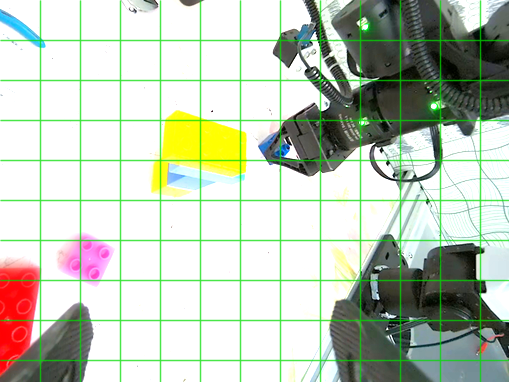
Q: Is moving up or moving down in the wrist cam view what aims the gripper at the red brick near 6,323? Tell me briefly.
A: Down, in the camera frame.
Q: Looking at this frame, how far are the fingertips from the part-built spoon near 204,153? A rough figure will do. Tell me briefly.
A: roughly 12 cm
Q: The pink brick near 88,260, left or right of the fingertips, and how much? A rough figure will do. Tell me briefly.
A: Maybe 10 cm left.
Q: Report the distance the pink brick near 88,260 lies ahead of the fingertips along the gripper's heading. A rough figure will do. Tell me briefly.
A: Approx. 11 cm.
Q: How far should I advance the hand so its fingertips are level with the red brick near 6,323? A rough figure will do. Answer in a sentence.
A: It's 7 cm.
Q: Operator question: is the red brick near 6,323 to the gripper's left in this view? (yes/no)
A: Yes
